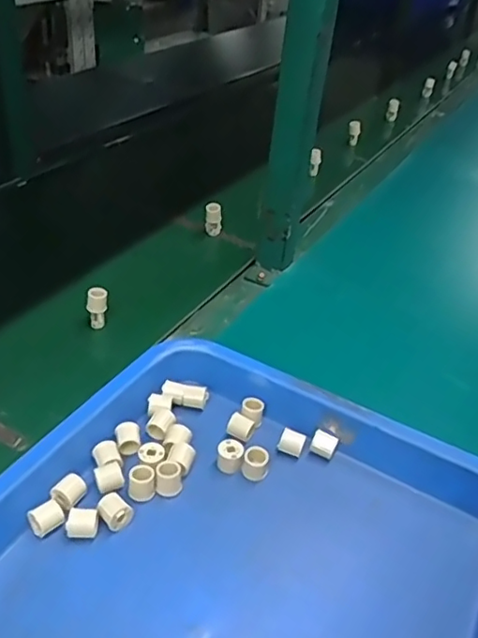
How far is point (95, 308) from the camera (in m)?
0.61
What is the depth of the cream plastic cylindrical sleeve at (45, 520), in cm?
41.7
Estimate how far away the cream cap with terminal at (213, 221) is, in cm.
79.4
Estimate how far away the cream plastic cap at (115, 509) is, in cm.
42.2
